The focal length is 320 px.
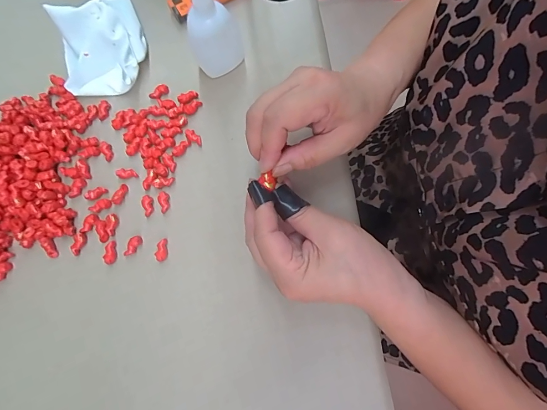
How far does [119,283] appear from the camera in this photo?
27.5 centimetres

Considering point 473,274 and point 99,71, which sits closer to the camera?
point 473,274

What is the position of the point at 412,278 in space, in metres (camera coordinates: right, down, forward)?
(0.100, 0.053, 0.225)

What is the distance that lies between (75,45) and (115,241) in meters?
0.184

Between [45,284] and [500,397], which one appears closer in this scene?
[500,397]

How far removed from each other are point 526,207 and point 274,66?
245 millimetres

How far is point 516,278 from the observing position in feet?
0.614

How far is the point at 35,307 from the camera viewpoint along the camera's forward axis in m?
0.277

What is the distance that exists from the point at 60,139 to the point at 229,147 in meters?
0.146

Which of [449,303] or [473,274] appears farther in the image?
[449,303]

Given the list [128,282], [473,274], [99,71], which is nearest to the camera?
[473,274]

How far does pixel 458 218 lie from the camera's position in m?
0.214

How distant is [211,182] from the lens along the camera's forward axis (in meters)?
0.288

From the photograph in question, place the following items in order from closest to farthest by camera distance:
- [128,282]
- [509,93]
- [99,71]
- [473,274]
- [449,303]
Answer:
[509,93], [473,274], [449,303], [128,282], [99,71]

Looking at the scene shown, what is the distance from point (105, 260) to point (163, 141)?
11.1cm

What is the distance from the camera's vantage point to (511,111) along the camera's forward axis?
19.1cm

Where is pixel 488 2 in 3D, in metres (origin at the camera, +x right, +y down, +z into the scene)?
(0.146, -0.137, 0.210)

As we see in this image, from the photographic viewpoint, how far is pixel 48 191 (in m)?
0.288

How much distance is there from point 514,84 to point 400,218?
0.620 feet

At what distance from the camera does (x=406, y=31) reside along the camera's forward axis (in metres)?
0.277

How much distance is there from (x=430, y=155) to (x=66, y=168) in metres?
0.307

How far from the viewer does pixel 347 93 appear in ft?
0.689

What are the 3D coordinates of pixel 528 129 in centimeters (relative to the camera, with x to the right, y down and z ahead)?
(15.1, -4.5, 18.2)
